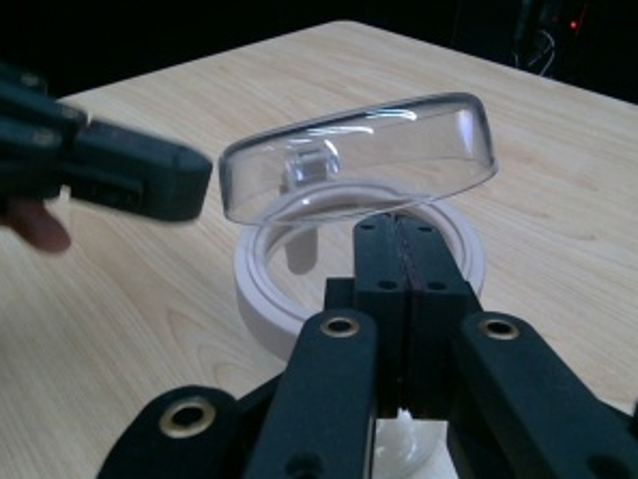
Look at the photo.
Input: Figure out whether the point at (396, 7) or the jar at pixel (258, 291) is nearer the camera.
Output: The jar at pixel (258, 291) is nearer the lens.
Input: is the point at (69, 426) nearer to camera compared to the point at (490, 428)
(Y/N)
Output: N
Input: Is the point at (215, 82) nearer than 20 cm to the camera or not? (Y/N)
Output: N
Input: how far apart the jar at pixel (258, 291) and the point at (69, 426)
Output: My estimate is 13.1 cm.
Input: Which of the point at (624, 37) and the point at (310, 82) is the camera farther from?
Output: The point at (624, 37) sits farther back.
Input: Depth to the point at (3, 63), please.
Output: It's 16.7 cm away.
